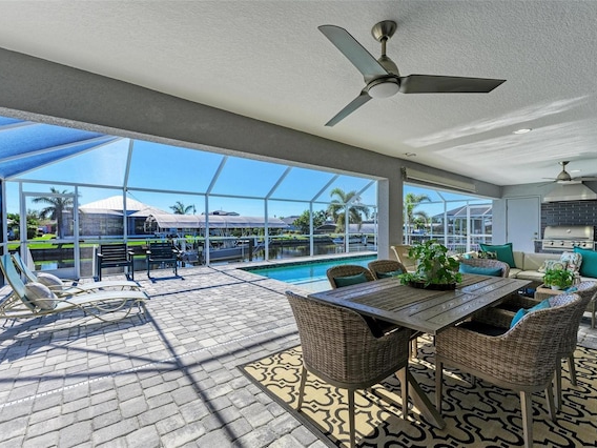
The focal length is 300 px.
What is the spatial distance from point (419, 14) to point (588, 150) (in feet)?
16.7

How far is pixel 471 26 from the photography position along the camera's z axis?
1.82m

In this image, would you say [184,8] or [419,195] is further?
[419,195]

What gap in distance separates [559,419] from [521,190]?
8.74 meters

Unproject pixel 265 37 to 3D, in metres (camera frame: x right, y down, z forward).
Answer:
(-0.22, -1.25, 2.00)

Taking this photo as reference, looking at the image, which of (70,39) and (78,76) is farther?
(78,76)

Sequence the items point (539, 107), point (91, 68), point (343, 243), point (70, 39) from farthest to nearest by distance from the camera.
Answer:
point (343, 243), point (539, 107), point (91, 68), point (70, 39)

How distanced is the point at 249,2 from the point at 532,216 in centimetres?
997

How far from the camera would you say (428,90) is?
1942 mm

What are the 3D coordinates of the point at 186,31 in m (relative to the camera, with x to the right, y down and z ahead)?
(-0.73, -1.26, 1.96)

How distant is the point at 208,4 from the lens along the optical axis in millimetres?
1722

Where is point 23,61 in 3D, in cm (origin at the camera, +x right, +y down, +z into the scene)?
(-207, -123, 232)

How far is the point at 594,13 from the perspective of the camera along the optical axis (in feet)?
5.43

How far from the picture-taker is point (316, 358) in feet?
6.30

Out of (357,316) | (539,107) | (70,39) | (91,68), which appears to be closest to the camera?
(357,316)

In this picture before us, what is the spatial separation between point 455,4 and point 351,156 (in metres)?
3.11

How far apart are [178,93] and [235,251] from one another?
7038mm

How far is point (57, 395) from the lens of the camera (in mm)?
2344

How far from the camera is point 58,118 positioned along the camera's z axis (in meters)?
2.49

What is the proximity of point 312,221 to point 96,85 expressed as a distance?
8331 millimetres

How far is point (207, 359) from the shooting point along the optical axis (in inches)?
114

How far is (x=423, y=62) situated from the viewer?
7.38 feet

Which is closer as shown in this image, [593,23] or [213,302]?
[593,23]
